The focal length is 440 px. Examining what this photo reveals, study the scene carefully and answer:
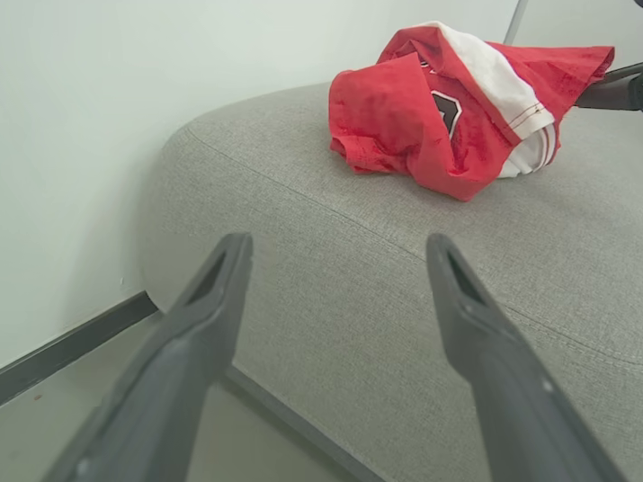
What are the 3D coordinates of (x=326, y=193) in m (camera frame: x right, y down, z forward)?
(0.005, -0.041, 0.384)

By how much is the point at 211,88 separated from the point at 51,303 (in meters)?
0.311

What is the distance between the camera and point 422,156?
35.5 cm

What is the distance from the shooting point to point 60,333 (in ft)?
1.780

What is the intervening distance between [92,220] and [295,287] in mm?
262

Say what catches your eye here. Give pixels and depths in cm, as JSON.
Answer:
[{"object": "sofa", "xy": [548, 261], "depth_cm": 34.5}, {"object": "red jersey", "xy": [404, 114], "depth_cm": 35.2}]

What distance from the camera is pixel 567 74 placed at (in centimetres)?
34.0

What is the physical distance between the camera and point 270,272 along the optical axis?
40.4 cm

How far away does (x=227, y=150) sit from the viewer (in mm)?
423

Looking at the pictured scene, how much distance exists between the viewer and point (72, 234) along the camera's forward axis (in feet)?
1.580

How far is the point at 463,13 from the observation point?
110.2cm

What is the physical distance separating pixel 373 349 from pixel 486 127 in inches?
7.97

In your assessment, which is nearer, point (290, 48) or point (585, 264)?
point (585, 264)

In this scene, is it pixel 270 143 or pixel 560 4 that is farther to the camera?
pixel 560 4

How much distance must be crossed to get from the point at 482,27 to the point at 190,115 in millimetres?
1097

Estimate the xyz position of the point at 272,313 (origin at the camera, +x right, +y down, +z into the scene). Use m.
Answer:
(-0.044, 0.067, 0.418)

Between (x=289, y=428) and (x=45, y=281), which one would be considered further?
(x=289, y=428)

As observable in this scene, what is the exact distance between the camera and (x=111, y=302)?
1.925 feet
